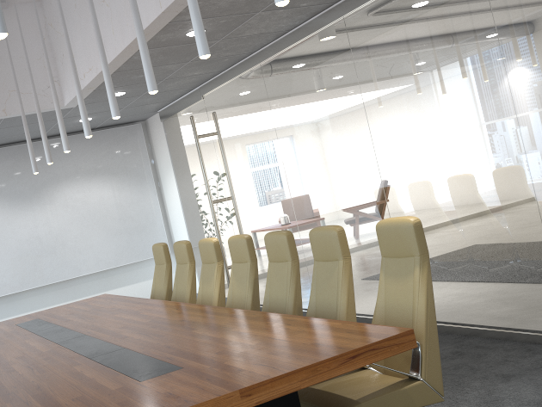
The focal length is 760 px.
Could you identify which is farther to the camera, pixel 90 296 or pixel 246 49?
pixel 90 296

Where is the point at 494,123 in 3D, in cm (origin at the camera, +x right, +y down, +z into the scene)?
(186, -67, 647)

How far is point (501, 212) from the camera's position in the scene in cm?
662

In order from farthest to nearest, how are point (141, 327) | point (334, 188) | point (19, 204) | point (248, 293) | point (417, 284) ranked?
point (19, 204) → point (334, 188) → point (248, 293) → point (141, 327) → point (417, 284)

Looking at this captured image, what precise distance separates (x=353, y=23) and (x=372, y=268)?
2663 millimetres

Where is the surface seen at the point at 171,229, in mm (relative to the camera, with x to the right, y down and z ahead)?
(-1851, 480, 14144)

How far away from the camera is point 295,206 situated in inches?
384

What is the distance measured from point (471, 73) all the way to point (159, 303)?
12.0ft

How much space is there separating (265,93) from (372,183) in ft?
7.67

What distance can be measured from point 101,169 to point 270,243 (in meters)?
7.70

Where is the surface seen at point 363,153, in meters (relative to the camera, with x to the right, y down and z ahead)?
(0.98, -0.54, 8.20)

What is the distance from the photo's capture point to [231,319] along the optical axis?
5658mm

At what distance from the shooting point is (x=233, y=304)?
730 centimetres

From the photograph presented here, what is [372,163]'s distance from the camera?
8099 millimetres

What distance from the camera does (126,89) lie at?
33.7ft

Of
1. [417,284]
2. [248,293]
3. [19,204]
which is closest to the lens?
[417,284]

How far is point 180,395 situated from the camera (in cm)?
376

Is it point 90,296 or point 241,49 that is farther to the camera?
point 90,296

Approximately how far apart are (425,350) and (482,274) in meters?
2.43

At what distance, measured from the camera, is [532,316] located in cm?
659

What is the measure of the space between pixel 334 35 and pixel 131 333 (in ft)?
13.1

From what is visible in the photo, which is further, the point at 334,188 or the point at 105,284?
the point at 105,284

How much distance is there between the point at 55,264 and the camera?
515 inches
